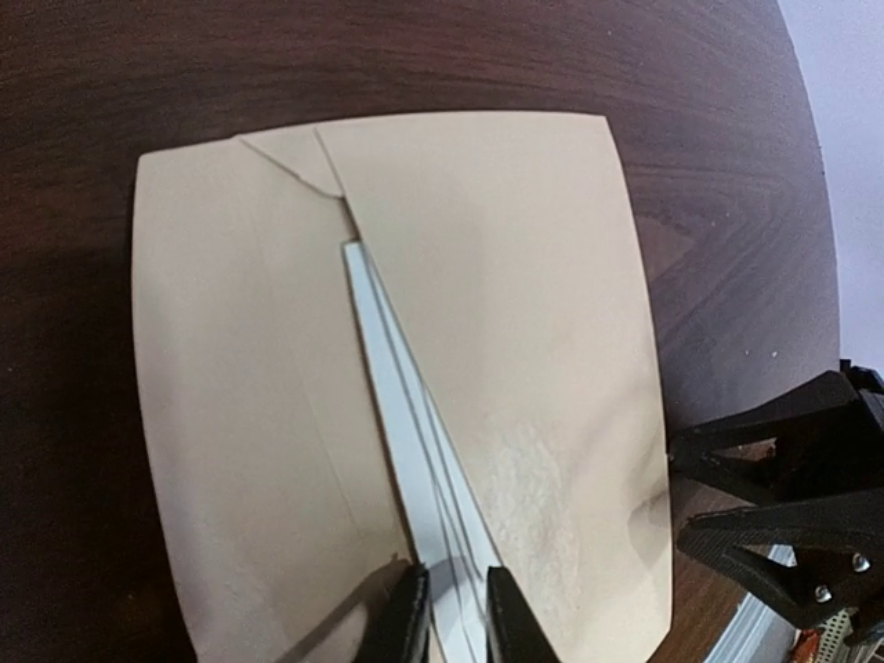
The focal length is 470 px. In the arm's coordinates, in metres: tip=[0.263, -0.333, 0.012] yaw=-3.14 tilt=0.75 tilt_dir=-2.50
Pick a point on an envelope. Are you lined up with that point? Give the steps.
Envelope: pixel (492, 224)
Spot straight below the gripper: (448, 580)
Error right in the picture: about 0.011 m
Error up in the picture: about 0.080 m
Picture right, in the arm's axes = (cos(yaw), sin(yaw)) = (cos(-3.14), sin(-3.14)) = (-1.000, -0.002)
Picture up, in the arm's axes = (-sin(yaw), cos(yaw)) = (0.002, -1.000)
Move = error right * picture right + error up * picture up = 0.011 * (-1.000, -0.002) + 0.080 * (0.002, -1.000) = (-0.011, -0.080) m
Goal = tip + move = (0.263, -0.333) + (-0.011, -0.080) = (0.252, -0.413) m
Length of the move = sqrt((-0.011)^2 + (-0.080)^2) = 0.081 m
Lined up (within 0.02 m)? 0.081 >= 0.02, so no
